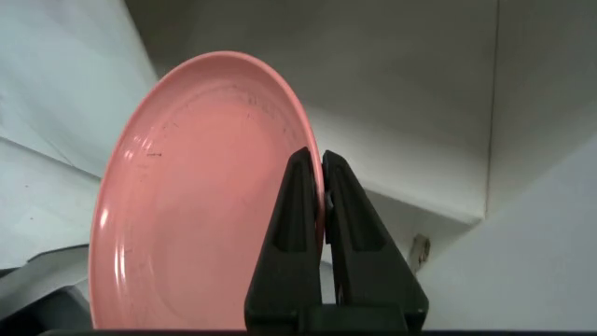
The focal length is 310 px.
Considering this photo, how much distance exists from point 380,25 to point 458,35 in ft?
0.352

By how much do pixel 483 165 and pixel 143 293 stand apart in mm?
319

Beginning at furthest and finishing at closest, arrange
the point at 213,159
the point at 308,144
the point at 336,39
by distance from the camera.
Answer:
1. the point at 336,39
2. the point at 213,159
3. the point at 308,144

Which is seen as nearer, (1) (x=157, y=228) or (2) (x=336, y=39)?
(1) (x=157, y=228)

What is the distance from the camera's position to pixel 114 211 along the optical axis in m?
0.176

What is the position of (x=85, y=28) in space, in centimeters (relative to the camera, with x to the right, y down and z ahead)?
(-18.5, -12.2, 26.4)

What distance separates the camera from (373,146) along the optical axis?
33.1 cm

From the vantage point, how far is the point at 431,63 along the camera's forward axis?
39.1 centimetres

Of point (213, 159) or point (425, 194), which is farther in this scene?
point (425, 194)

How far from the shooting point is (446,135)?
13.04 inches

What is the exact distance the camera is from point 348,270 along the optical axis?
2.84 inches

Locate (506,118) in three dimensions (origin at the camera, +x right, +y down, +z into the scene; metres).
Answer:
(0.223, -0.053, 0.320)

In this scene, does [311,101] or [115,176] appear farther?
[311,101]

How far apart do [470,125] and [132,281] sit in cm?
34.9

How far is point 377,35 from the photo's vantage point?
426 millimetres

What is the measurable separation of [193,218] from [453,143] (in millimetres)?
284

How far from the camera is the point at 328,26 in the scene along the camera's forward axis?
443mm

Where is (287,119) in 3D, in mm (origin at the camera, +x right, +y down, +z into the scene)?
(-4, -21, 129)

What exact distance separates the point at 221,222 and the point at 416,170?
230mm

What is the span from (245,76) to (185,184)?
0.067m

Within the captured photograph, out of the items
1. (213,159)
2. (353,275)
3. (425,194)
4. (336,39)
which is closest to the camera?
(353,275)

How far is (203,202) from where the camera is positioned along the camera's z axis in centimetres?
15.7

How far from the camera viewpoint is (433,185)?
30.4cm
